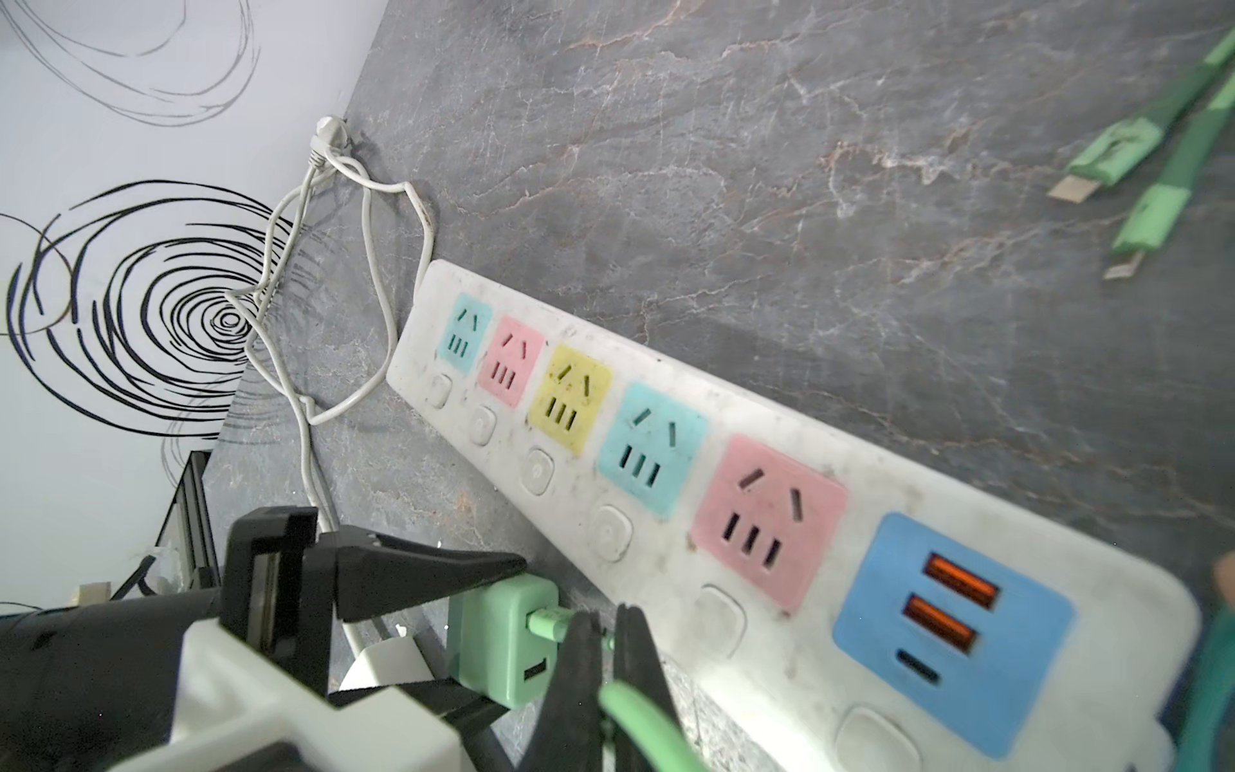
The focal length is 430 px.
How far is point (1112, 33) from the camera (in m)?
0.121
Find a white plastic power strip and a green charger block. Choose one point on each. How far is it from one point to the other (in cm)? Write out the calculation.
White plastic power strip: pixel (1018, 671), depth ≈ 8.6 cm
Green charger block: pixel (503, 661), depth ≈ 16.4 cm
Offset across the image ≈ 12.9 cm
Depth offset = 16.4 - 8.6 = 7.8 cm
Straight-line distance = sqrt(offset across the image^2 + depth offset^2) = sqrt(12.9^2 + 7.8^2) = 15.1 cm
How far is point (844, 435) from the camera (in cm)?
11.4
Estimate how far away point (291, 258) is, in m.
0.524
